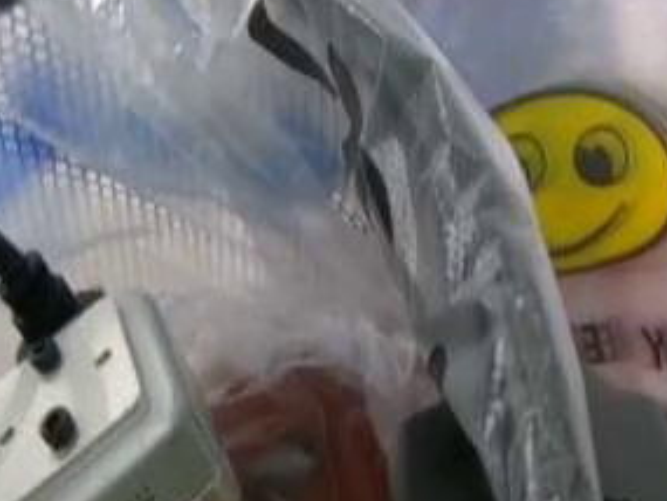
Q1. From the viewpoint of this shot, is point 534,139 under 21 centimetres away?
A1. No

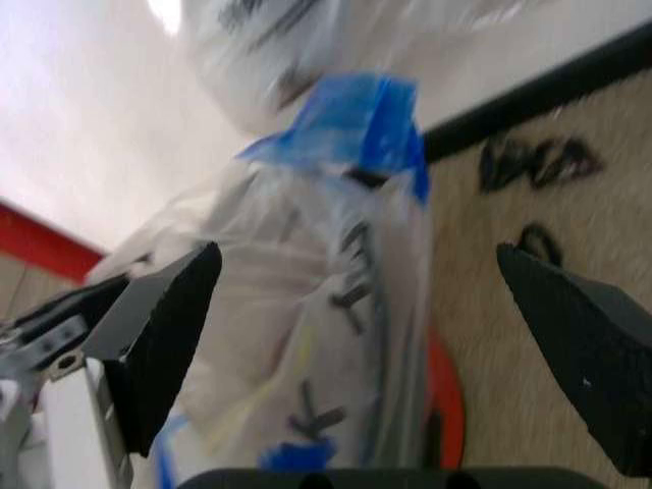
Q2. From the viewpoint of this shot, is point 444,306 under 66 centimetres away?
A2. Yes

